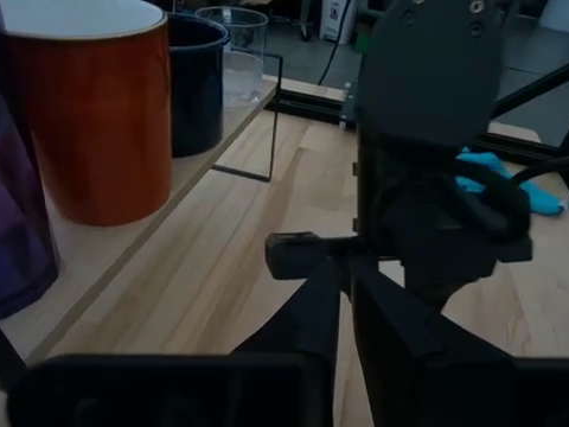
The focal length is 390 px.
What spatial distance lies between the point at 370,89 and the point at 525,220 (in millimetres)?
109

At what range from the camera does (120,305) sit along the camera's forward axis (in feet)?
1.260

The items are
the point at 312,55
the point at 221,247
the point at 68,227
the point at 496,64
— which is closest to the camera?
the point at 496,64

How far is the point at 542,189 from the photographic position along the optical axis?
0.641m

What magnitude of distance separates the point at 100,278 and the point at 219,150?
168 millimetres

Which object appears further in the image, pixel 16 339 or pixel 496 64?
pixel 16 339

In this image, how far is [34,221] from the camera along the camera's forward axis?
197mm

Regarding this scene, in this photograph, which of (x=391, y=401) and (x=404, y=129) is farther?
(x=404, y=129)

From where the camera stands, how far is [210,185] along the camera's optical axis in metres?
0.553

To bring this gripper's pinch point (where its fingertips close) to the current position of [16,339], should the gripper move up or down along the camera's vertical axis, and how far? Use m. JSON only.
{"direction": "down", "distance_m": 0.039}

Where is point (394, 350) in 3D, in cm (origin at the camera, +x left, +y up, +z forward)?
(-2.0, -2.5, 6.8)

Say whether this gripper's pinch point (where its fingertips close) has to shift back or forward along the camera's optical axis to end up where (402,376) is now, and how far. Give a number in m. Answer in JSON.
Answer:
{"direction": "back", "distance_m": 0.045}

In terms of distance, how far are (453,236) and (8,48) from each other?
226 millimetres

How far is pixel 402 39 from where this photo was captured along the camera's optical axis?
0.541ft

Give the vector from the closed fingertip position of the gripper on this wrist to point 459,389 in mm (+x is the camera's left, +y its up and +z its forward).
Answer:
(-3, -2, -63)

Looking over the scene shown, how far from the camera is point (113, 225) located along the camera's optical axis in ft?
0.845

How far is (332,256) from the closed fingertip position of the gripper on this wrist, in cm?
13.6

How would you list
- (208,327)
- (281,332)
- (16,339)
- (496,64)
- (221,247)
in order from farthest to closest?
(221,247), (208,327), (16,339), (496,64), (281,332)

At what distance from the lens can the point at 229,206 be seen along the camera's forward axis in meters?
0.521

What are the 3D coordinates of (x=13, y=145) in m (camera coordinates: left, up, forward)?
(0.118, 0.030, 0.175)

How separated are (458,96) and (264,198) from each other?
39.3 cm

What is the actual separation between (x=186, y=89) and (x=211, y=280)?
206mm

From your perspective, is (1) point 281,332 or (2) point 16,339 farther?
(2) point 16,339

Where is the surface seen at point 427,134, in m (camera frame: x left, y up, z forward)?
(-0.065, 0.036, 0.170)

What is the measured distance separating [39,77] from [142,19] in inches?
2.45

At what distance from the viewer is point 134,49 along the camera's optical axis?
0.196 metres

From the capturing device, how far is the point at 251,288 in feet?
1.363
